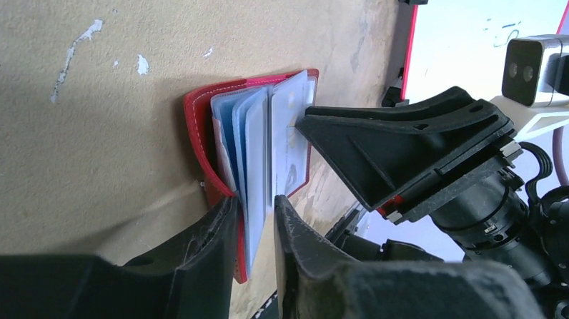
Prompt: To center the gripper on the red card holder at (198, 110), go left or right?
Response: Left

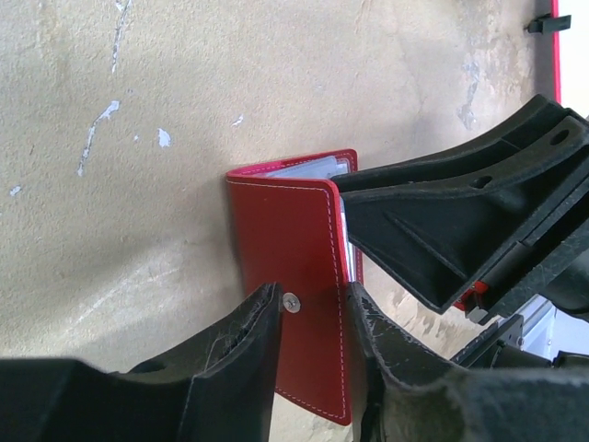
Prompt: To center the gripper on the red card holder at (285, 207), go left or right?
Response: Left

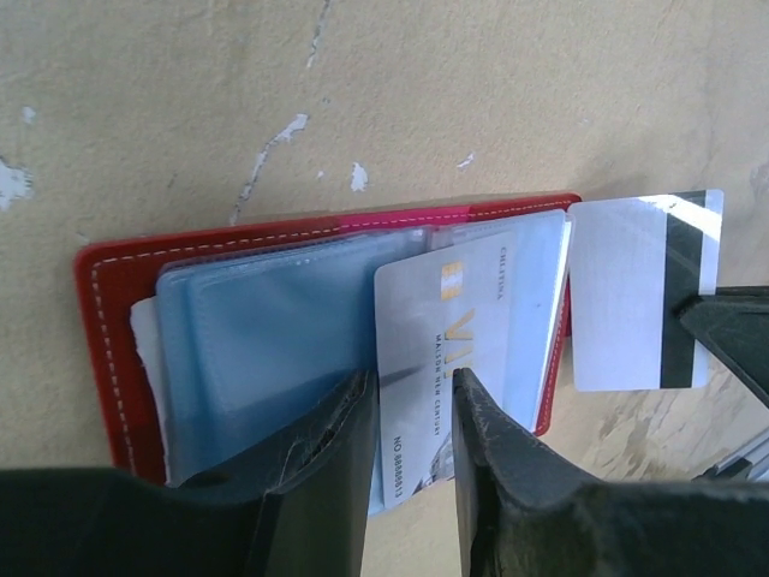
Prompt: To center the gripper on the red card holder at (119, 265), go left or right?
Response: Left

